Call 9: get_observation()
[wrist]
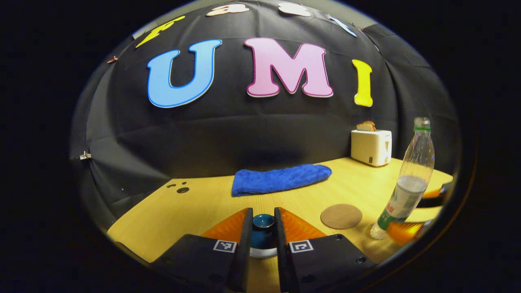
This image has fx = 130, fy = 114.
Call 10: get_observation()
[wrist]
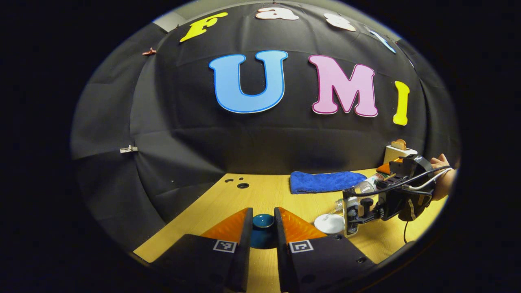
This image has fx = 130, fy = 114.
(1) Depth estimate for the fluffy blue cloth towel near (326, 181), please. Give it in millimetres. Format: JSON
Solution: {"result_mm": 523}
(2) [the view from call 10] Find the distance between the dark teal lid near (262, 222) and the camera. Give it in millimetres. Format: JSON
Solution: {"result_mm": 114}
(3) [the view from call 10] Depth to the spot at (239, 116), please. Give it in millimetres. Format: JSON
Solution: {"result_mm": 513}
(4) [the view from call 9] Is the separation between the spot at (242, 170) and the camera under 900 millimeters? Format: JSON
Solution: {"result": true}
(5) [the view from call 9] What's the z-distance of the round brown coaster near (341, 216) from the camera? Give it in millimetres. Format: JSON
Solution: {"result_mm": 212}
